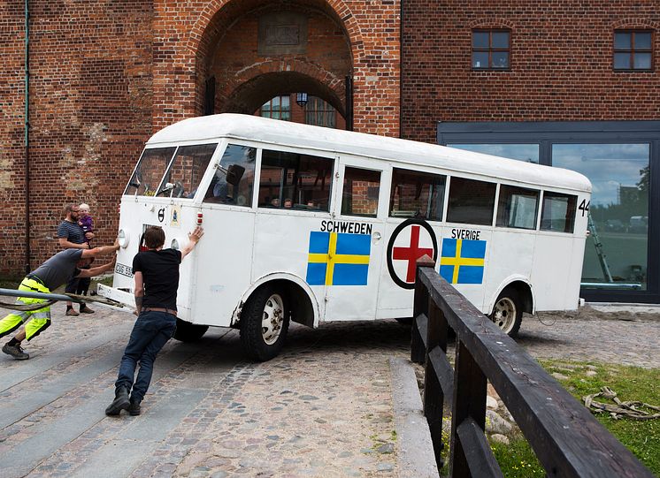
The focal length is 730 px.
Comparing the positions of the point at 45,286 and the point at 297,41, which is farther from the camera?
the point at 297,41

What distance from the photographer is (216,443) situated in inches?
196

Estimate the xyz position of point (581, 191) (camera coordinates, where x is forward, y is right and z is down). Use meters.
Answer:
(11.35, 3.92, -0.74)

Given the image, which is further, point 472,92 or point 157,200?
point 472,92

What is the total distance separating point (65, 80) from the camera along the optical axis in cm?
1579

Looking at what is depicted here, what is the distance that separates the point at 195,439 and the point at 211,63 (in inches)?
472

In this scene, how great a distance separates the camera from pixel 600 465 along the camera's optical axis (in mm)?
1547

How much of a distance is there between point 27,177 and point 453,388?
14.2m

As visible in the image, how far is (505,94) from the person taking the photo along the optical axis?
50.0 feet

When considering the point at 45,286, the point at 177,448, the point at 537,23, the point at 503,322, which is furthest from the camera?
the point at 537,23

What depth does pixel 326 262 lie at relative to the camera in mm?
8359

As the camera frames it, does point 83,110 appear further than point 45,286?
Yes

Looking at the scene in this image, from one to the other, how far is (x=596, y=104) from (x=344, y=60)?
5.35 m

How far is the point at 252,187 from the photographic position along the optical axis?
776 centimetres

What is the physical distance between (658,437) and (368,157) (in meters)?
4.33

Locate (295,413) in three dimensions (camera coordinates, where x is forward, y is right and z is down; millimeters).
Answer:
(5777, -277, 1390)

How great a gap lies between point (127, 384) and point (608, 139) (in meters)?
12.4

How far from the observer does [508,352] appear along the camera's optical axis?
2605 mm

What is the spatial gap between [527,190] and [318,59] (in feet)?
22.1

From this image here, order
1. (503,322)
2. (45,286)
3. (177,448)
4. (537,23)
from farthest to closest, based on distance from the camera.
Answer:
(537,23) → (503,322) → (45,286) → (177,448)

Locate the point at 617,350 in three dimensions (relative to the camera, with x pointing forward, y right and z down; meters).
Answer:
(10.39, 4.11, 1.59)

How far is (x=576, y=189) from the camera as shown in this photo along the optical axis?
37.0 ft

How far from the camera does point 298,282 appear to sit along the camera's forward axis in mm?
8078
